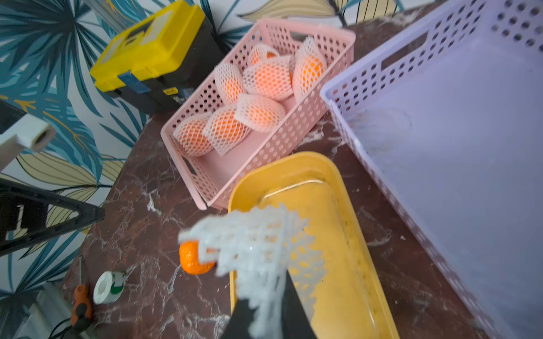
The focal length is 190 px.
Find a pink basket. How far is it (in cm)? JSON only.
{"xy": [212, 173], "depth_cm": 41.9}
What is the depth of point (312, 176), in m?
0.307
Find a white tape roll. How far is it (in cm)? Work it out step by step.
Pixel: (110, 284)
Edge pixels: (95, 285), (122, 290)
Size in pixels = √((122 - 95)² + (290 - 285)²) = 27 px
Actual size ≈ 5.9 cm
Distance from the camera = focal length × actual size / size in pixels = 190 × 5.9 / 27 = 41.5 cm
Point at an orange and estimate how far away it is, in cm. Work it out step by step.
Pixel: (191, 265)
Edge pixels: (181, 245), (204, 273)
Size in pixels = √((204 - 181)² + (273 - 245)²) = 36 px
Actual size ≈ 5.5 cm
Distance from the camera = focal length × actual size / size in pixels = 190 × 5.5 / 36 = 29.0 cm
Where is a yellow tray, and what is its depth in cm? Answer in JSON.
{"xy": [300, 181], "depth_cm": 31.6}
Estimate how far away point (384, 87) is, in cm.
30.5
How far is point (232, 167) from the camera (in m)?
0.401
